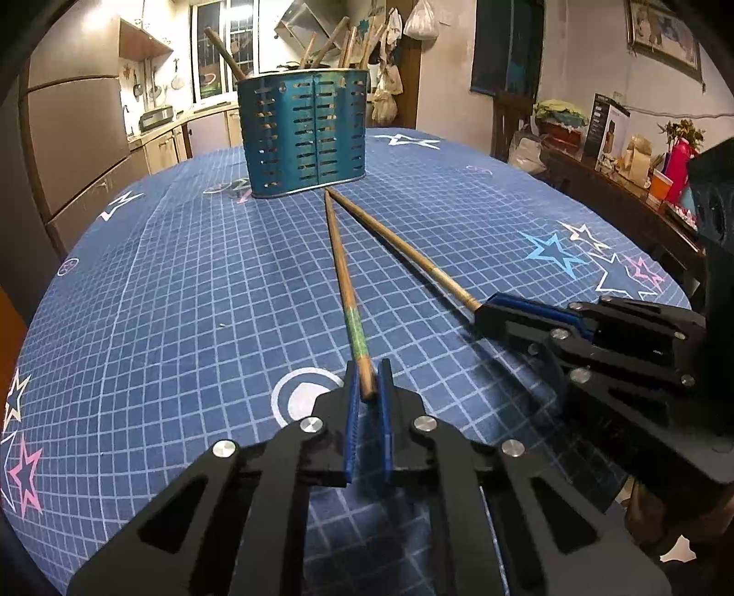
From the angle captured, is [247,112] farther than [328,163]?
No

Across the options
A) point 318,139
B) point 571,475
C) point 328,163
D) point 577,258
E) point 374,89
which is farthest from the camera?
point 374,89

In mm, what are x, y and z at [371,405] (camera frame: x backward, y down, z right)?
(-120, 45, 1)

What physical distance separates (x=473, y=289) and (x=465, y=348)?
0.170ft

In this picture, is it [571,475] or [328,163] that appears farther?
[328,163]

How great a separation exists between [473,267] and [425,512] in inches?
6.40

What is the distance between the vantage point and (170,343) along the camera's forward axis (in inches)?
5.51

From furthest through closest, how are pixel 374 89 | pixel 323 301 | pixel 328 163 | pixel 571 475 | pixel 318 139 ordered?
pixel 374 89, pixel 328 163, pixel 318 139, pixel 323 301, pixel 571 475

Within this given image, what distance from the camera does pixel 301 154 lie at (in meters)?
0.267

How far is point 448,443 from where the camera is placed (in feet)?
0.221

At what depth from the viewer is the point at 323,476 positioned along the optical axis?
64mm

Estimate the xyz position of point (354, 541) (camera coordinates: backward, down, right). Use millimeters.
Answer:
(-77, 89, -5)

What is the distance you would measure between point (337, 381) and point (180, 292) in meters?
0.138

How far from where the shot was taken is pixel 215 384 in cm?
12.4

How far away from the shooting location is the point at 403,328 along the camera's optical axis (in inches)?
6.03

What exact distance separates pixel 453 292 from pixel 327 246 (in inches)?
3.98

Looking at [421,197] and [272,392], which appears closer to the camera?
[272,392]

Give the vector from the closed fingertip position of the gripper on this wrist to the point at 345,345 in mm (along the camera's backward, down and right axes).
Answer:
(-15, -13, -12)

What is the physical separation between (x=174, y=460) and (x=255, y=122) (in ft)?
0.962

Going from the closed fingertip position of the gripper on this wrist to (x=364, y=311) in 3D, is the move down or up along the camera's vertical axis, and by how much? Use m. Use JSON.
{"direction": "up", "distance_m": 0.030}

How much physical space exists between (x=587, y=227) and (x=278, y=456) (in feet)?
1.304

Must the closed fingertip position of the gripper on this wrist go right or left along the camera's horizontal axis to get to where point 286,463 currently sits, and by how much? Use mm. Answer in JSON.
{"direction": "left", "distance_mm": 20}

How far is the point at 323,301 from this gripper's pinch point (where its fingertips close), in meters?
0.058

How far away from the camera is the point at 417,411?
8.6 cm

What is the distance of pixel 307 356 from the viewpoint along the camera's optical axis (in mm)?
140

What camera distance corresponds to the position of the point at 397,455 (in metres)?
0.068

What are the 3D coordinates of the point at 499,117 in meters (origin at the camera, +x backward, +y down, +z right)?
(-1.317, -1.145, 0.808)
